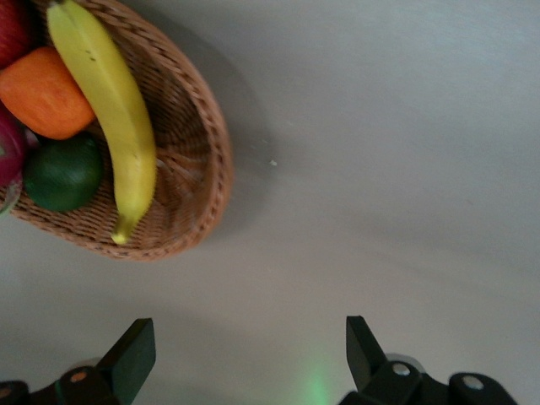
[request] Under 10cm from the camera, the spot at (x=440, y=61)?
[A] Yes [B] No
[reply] B
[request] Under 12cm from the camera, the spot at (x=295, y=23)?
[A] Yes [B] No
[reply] B
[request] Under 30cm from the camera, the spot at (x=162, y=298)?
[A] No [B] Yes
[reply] A
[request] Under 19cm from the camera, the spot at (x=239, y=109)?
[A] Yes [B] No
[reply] B
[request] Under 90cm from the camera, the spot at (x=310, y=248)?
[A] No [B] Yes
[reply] B
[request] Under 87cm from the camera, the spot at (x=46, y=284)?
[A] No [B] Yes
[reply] B
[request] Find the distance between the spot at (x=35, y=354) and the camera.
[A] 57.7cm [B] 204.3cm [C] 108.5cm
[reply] A
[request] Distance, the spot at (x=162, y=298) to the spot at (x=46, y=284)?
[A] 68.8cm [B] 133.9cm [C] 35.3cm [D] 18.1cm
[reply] D
